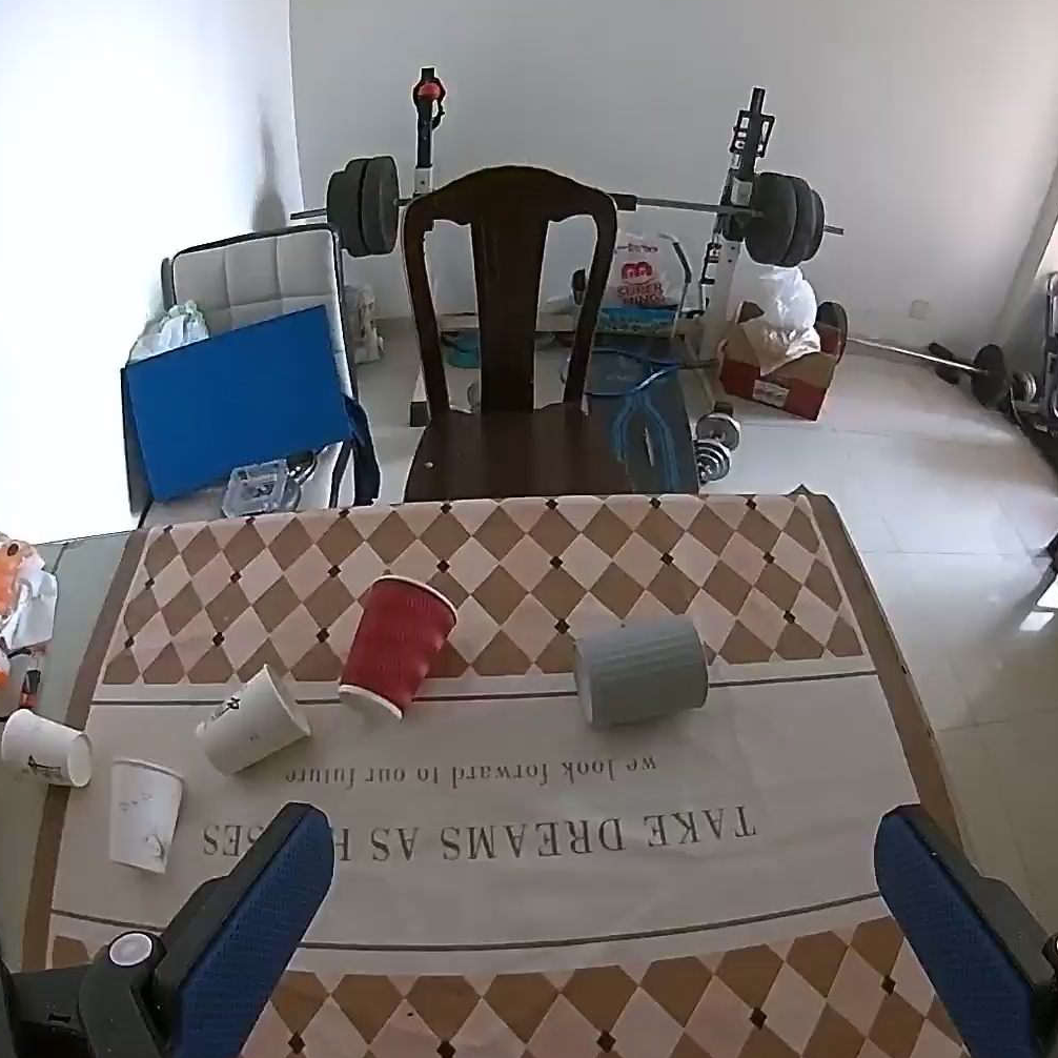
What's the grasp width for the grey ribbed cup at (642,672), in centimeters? 11.2 cm
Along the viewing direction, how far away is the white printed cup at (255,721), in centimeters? 49.1 cm
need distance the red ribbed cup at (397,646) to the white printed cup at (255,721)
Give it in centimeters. 14.3 cm
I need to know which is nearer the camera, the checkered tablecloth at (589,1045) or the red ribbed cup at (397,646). the checkered tablecloth
